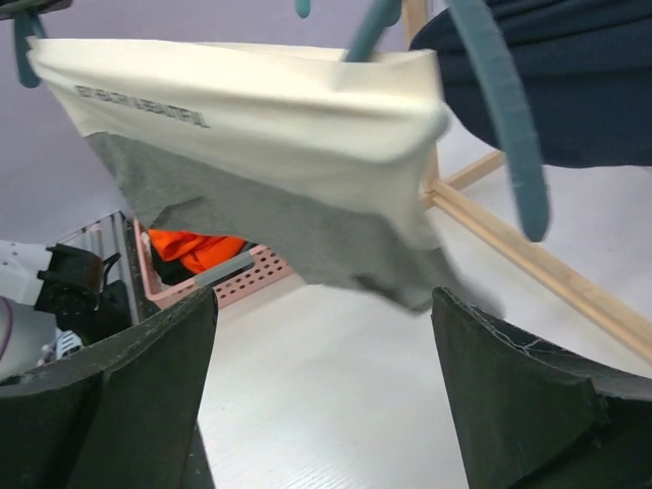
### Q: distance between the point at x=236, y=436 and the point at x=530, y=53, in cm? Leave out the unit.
46.6

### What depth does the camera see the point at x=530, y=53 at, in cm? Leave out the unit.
24.5

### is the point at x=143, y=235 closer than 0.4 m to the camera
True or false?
False.

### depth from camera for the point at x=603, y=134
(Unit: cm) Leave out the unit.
27.8

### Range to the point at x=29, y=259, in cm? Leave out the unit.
53.4

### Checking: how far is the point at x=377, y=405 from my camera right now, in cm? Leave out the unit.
48.5

